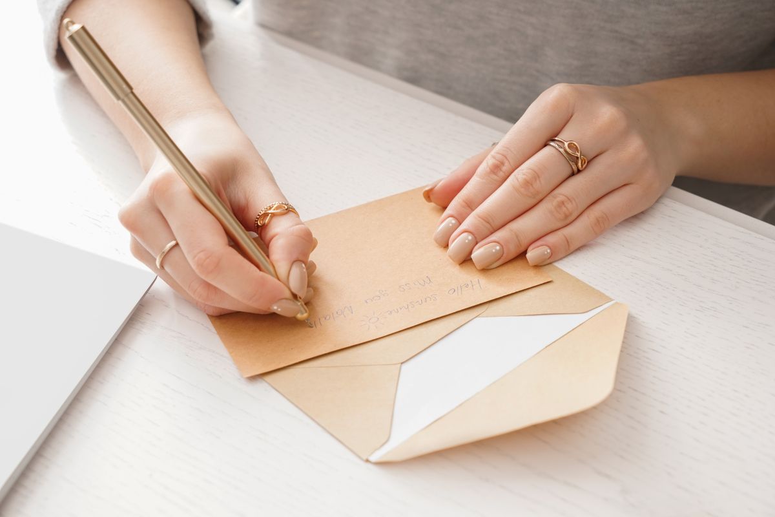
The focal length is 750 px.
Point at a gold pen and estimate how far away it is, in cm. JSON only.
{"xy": [169, 148], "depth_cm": 29.3}
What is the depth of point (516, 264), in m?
0.363
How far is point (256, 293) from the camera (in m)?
0.316
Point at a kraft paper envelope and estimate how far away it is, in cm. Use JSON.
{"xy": [487, 405], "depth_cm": 29.7}
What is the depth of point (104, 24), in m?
0.440
